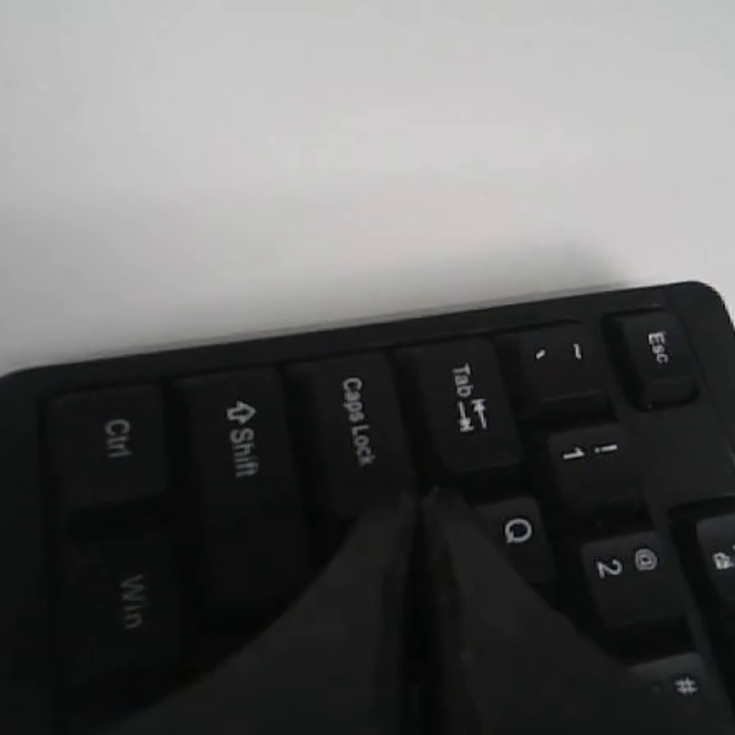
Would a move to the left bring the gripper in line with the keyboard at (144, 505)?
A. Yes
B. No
A
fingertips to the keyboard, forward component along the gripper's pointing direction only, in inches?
0.4 in
